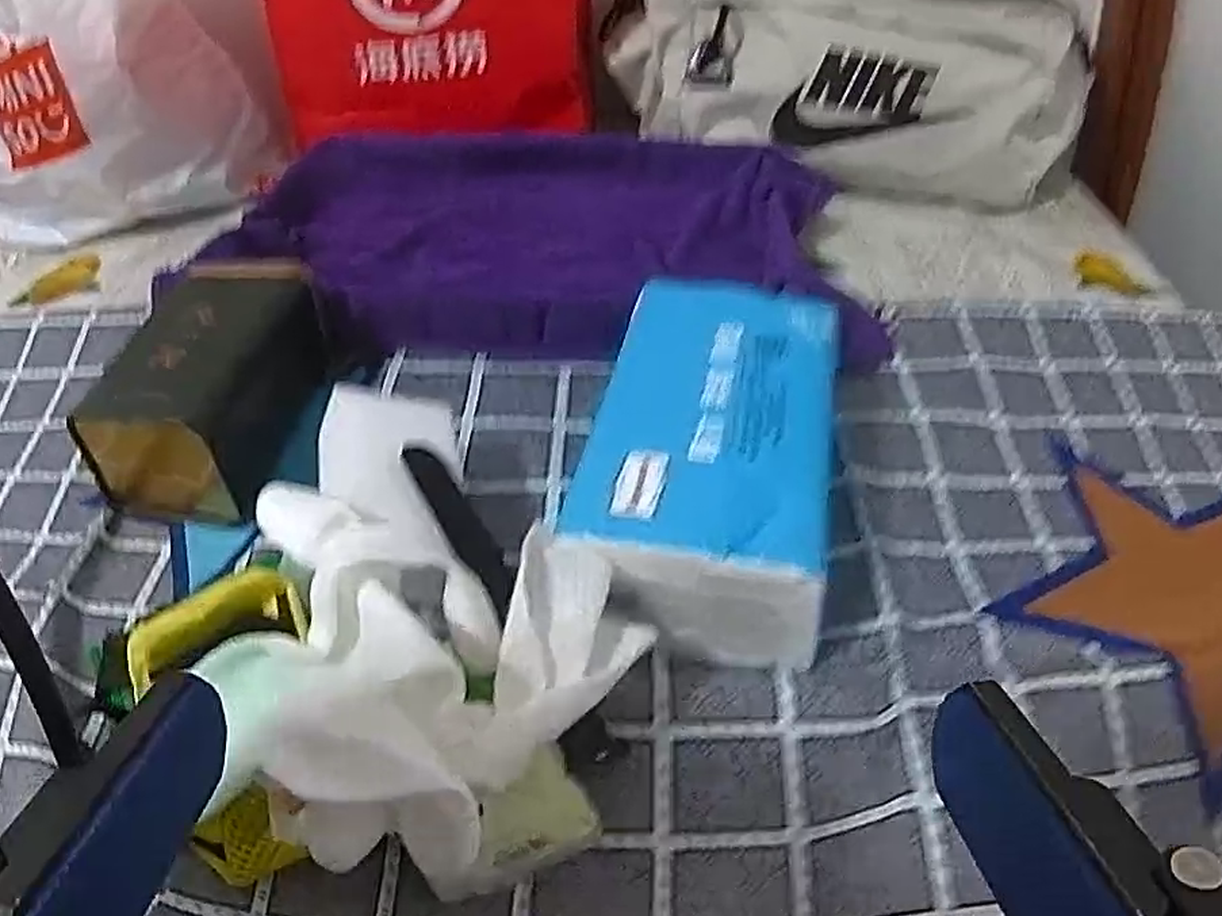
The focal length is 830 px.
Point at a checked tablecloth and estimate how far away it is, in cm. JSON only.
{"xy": [877, 877], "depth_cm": 21.3}
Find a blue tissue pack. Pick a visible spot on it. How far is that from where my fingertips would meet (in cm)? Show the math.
Where the fingertips would meet: at (587, 673), depth ≈ 12.9 cm
Blue tissue pack: at (712, 456), depth ≈ 27.8 cm
Ahead = object depth − fingertip depth = 27.8 − 12.9 = 14.9 cm
Right of the fingertips ≈ 4.3 cm
Down from the fingertips ≈ -3.2 cm
Distance = √(ahead² + right² + down²) = √(14.9² + 4.3² + (-3.2)²) = 15.8 cm
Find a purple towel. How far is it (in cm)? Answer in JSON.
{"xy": [548, 229], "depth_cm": 51.0}
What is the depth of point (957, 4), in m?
0.490
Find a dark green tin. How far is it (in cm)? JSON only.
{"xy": [196, 390], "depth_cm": 32.0}
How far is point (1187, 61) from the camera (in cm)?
53.3
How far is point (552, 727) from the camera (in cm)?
23.4
